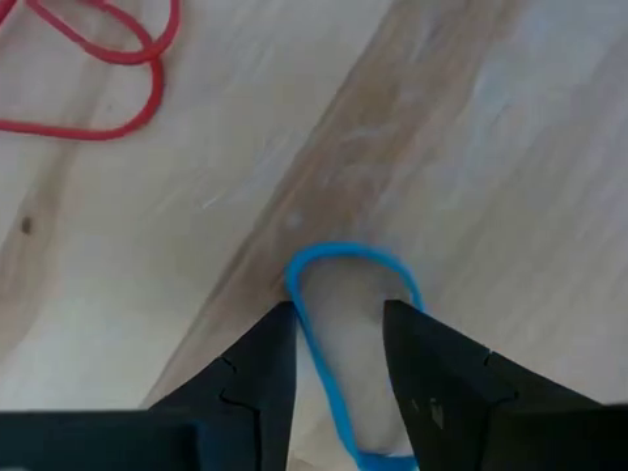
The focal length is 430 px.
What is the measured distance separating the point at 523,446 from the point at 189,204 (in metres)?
0.076

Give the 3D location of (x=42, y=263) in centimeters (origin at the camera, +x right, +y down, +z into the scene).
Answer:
(-6.3, 0.7, 9.5)

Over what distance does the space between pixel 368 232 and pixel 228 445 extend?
0.217 ft

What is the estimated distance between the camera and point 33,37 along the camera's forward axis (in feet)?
0.263

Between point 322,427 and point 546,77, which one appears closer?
point 546,77

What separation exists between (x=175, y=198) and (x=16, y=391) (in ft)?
0.223

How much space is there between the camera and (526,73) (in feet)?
0.310

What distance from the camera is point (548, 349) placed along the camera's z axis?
121 mm

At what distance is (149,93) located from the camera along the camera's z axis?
86 millimetres

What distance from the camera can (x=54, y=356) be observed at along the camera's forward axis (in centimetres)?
10.3

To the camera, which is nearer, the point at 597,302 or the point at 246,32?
the point at 246,32

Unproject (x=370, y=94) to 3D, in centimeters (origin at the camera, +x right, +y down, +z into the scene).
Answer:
(1.2, -3.0, 9.2)

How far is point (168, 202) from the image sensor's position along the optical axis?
0.094m

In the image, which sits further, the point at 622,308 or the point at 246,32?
the point at 622,308

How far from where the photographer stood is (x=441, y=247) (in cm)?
10.6

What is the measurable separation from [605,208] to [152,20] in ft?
0.372

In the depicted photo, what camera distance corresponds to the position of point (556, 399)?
0.194ft

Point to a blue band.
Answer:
(347, 249)

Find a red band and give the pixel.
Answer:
(72, 79)
